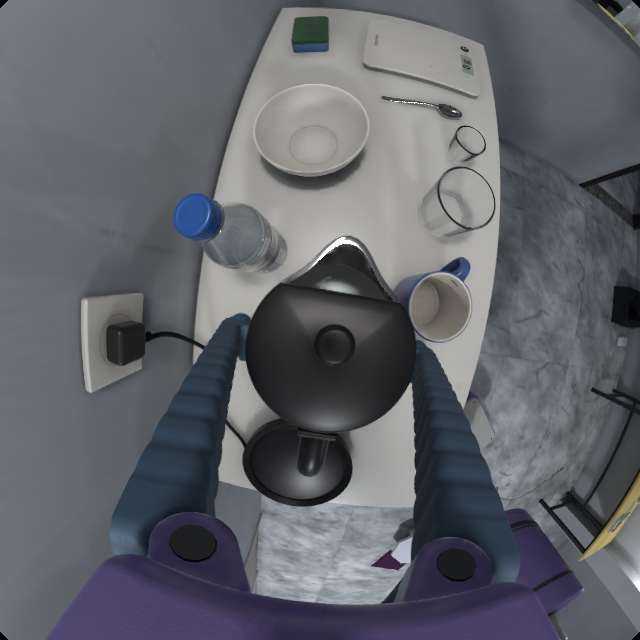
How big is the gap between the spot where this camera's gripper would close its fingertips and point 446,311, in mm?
168

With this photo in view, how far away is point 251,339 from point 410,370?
109 millimetres

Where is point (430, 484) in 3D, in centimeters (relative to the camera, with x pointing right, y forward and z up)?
(3.9, 7.8, -5.9)

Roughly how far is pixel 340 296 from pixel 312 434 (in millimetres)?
101

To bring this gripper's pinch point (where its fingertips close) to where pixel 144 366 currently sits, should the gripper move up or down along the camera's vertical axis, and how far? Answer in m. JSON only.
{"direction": "down", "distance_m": 0.024}

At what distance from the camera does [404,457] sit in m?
0.401

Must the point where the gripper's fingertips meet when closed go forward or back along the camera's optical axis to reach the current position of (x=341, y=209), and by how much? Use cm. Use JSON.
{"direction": "forward", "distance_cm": 5.4}

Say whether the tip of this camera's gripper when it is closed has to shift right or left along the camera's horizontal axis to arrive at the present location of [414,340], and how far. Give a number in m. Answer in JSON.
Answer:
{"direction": "right", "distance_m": 0.055}

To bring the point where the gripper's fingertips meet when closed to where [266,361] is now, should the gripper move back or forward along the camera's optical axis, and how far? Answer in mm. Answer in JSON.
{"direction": "back", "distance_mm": 127}

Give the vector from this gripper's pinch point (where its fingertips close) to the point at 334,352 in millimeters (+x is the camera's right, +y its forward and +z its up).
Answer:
(0, -151, 13)

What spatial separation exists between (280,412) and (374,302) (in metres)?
0.100

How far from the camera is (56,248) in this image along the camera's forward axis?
123 mm

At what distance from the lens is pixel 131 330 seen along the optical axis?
7.79 inches

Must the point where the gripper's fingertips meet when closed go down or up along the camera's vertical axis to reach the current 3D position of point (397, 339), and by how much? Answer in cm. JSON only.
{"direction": "up", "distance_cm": 1.8}

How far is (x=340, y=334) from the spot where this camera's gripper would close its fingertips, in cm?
15.4

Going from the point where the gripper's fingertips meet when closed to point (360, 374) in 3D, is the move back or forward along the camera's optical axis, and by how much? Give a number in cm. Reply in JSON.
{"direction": "back", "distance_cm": 13.1}

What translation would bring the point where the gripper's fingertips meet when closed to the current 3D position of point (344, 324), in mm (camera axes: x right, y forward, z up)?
(7, -133, 28)

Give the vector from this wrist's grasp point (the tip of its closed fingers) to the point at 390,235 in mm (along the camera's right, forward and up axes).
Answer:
(91, 56, 150)

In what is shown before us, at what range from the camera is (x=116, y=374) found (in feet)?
0.676

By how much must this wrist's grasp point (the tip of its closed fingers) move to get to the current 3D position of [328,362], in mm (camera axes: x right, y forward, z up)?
(-4, -149, 7)
